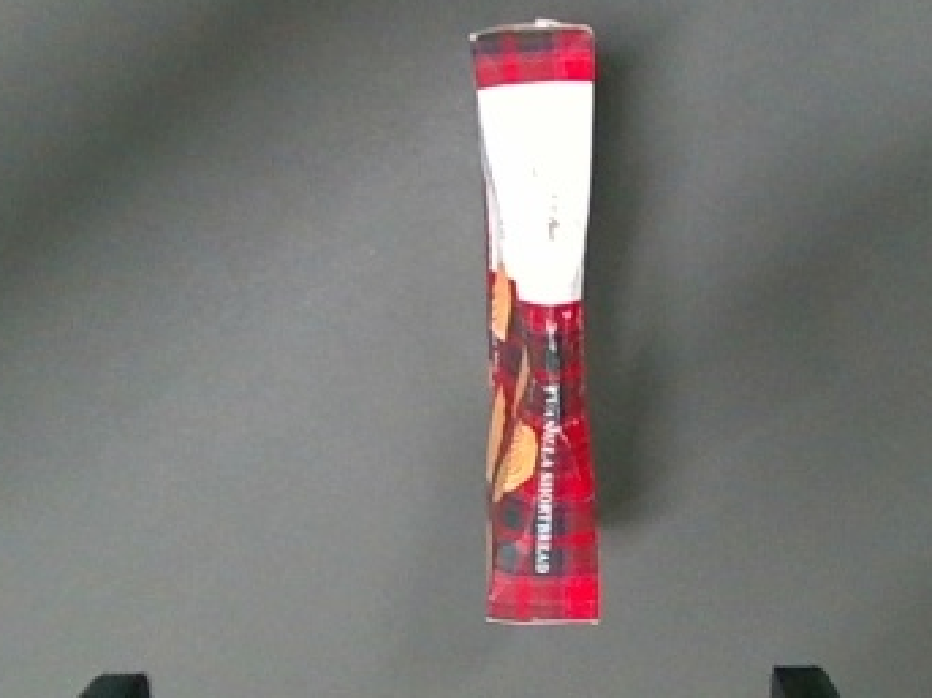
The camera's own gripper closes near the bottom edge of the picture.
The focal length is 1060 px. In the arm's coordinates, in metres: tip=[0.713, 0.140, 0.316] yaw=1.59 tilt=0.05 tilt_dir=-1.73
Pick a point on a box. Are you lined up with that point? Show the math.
Box: at (542, 329)
Where the gripper would land: (521, 400)
Error right in the picture: about 0.007 m
Error up in the picture: about 0.025 m
Picture right, in the arm's axes = (cos(yaw), sin(yaw)) = (cos(1.59), sin(1.59)) = (-0.019, 1.000)
Picture up, in the arm's axes = (-sin(yaw), cos(yaw)) = (-1.000, -0.019)
Move = error right * picture right + error up * picture up = 0.007 * (-0.019, 1.000) + 0.025 * (-1.000, -0.019) = (-0.025, 0.007) m
Target = tip + move = (0.713, 0.140) + (-0.025, 0.007) = (0.688, 0.147) m
Length of the move = sqrt((-0.025)^2 + 0.007^2) = 0.026 m
Lined up (within 0.02 m)? 0.026 >= 0.02, so no
